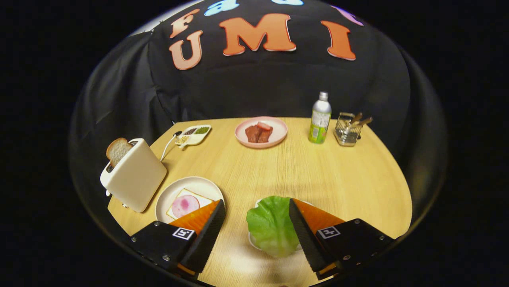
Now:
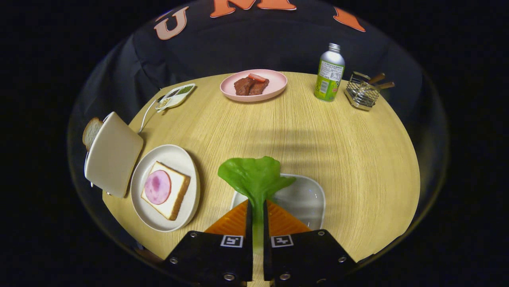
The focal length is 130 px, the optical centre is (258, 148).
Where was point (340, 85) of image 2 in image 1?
[329, 128]
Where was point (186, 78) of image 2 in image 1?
[198, 116]
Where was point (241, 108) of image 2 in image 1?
[252, 153]
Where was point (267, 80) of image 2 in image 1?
[271, 128]
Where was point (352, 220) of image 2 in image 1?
hidden
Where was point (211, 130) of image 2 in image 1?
[230, 168]
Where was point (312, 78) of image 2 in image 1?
[307, 123]
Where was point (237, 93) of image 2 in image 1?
[249, 140]
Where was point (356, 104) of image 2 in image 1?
[342, 143]
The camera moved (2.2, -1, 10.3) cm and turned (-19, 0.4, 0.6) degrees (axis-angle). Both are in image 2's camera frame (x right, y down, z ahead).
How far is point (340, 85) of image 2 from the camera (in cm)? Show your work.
In image 1: (329, 128)
Lens distortion: too large to triangulate
Depth by eye ≈ 35.1 cm
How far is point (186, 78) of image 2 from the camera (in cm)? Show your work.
In image 1: (198, 116)
Lens distortion: too large to triangulate
Depth by eye ≈ 67.3 cm
